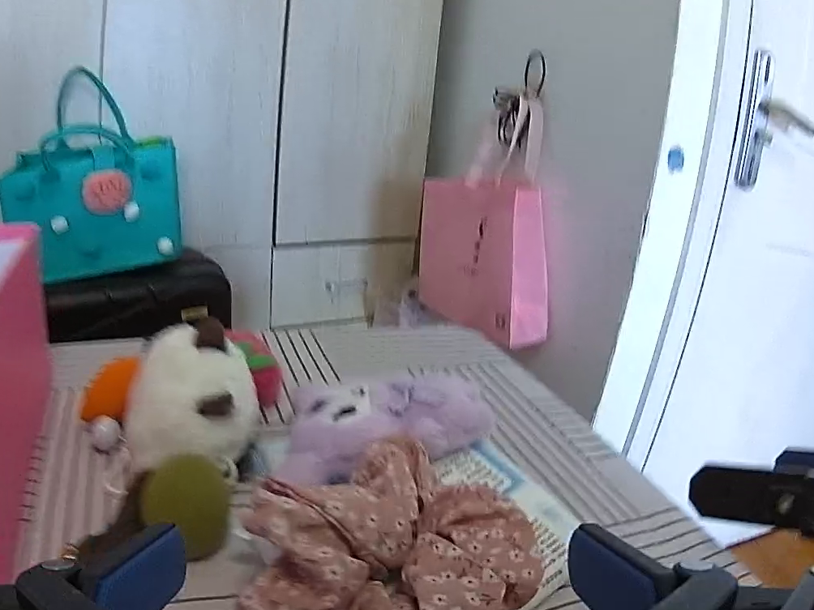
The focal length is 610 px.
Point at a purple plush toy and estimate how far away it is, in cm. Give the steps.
Position in the image: (438, 409)
Endpoints: (291, 436), (493, 418)
Size in the image = √((493 - 291)² + (436 - 418)²) = 203 px
True size ≈ 10.1 cm
Distance from the camera = focal length × true size / size in the image = 610 × 10.1 / 203 = 30.3 cm
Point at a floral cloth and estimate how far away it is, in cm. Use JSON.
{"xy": [397, 566], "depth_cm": 21.6}
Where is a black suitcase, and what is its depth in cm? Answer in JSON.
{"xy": [135, 303], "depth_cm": 92.6}
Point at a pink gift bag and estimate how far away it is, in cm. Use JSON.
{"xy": [482, 274], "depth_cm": 101.7}
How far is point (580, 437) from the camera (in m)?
0.40
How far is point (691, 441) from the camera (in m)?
1.00
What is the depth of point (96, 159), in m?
0.83
